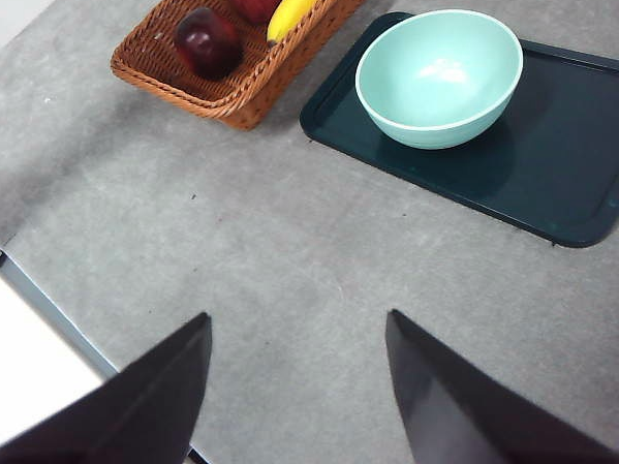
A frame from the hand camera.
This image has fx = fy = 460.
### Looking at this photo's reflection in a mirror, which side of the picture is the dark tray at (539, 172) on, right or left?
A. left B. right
A. left

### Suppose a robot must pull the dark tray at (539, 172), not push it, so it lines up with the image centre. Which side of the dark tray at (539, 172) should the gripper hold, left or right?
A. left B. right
A. left

